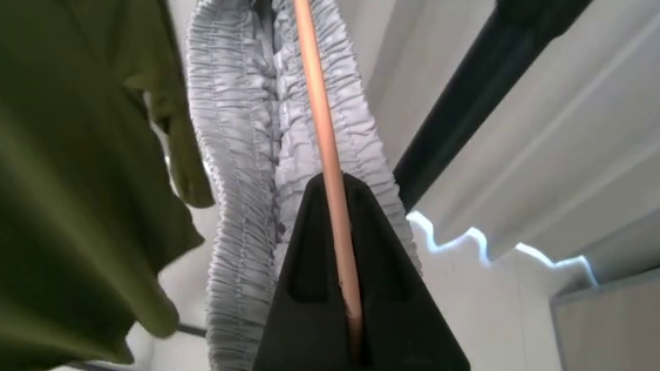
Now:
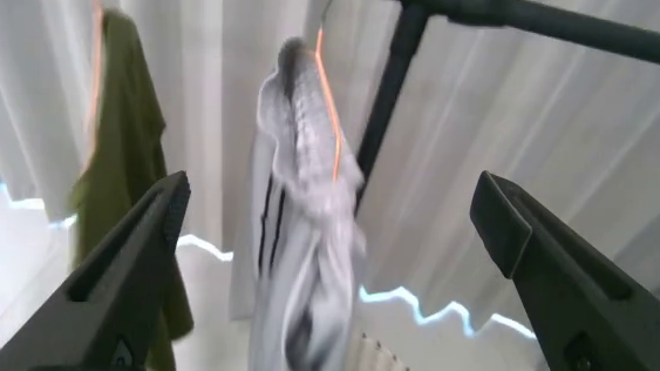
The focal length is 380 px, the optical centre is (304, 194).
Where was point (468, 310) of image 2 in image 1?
[486, 237]
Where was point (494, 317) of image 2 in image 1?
[517, 247]
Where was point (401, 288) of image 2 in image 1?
[416, 212]
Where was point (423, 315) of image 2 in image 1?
[438, 242]
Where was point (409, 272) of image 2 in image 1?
[428, 201]
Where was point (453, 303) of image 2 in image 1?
[471, 229]
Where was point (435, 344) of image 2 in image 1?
[447, 274]
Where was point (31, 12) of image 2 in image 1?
out of view
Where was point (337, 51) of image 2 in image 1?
out of view
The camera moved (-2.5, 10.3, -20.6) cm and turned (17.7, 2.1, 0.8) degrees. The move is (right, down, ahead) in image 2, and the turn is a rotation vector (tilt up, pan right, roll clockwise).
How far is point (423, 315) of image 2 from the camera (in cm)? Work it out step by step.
In image 1: (438, 242)
Lens distortion: small
Corrected for the turn = (438, 242) rotated by (-17.7, -2.1, -0.8) degrees = (436, 367)
Disparity in y = 367 - 315 = 52 px
Pixels from centre = 367 - 194 = 173 px
Depth = (focal length * move down - pixels from centre * move ahead) / disparity = (380 * 10.3 - 173 * (-20.6)) / 52 = (3914 - (-3563.8)) / 52 = 7477.8 / 52 = 143.8 cm
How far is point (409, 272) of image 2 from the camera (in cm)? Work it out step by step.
In image 1: (428, 201)
Lens distortion: small
Corrected for the turn = (428, 201) rotated by (-17.7, -2.1, -0.8) degrees = (420, 320)
Disparity in y = 320 - 272 = 48 px
Pixels from centre = 320 - 194 = 126 px
Depth = (focal length * move down - pixels from centre * move ahead) / disparity = (380 * 10.3 - 126 * (-20.6)) / 48 = (3914 - (-2595.6)) / 48 = 6509.6 / 48 = 135.6 cm
